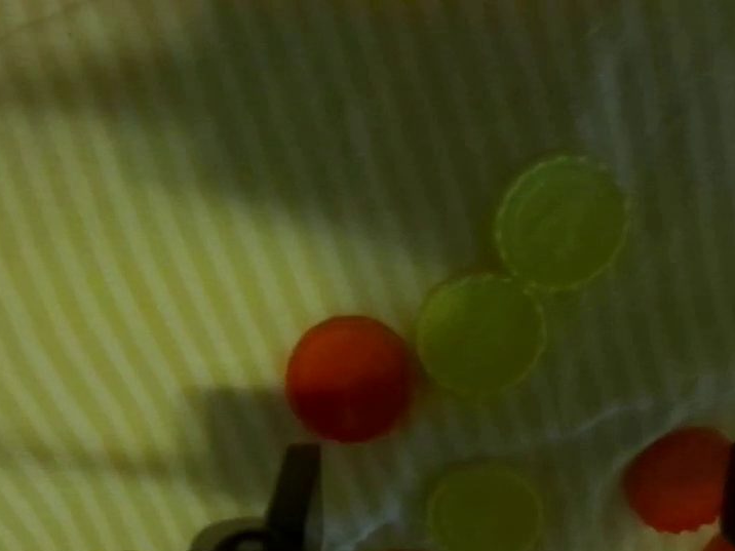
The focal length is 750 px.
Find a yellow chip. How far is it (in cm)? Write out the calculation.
Position in the image: (487, 512)
Opposite edges: (428, 513), (541, 513)
Size in the image = 541 - 428 = 113 px
Actual size ~ 3.1 cm
Distance = focal length * actual size / size in the image = 750 * 3.1 / 113 = 20.6 cm
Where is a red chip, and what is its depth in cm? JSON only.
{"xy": [680, 478], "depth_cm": 20.1}
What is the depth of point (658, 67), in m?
0.162
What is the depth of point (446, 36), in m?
0.159
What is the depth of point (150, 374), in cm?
18.4
